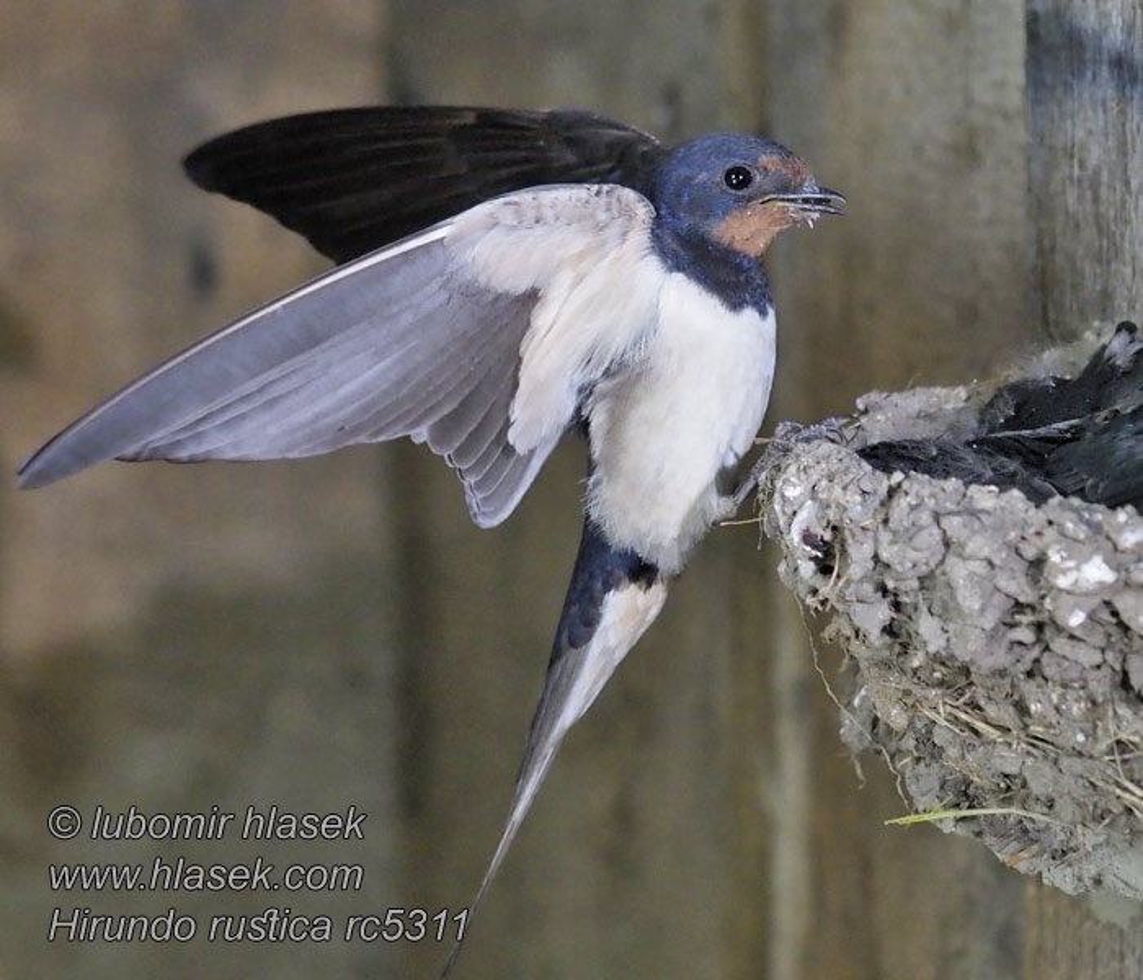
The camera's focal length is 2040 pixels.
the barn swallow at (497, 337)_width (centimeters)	14.0
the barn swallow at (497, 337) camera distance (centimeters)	35.1
